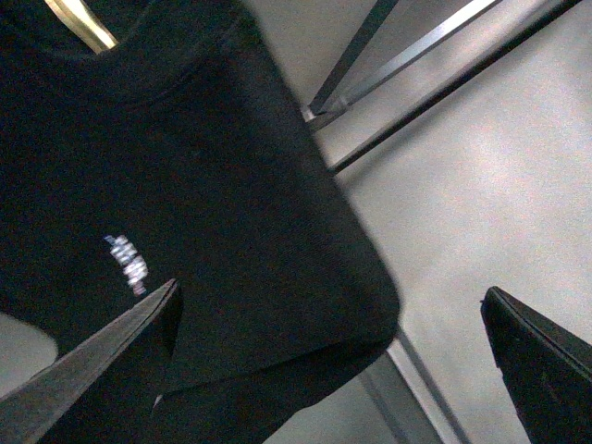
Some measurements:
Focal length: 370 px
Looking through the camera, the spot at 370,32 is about 19.4 in away.
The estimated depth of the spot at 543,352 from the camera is 3.0 in.
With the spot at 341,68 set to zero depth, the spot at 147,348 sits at -20.4 in.
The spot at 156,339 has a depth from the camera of 3.2 in.
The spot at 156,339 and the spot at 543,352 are 3.3 in apart.
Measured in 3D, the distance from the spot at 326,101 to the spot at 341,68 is 4.1 in.
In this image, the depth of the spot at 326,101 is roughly 27.5 in.
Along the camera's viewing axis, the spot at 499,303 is 3.7 in out.
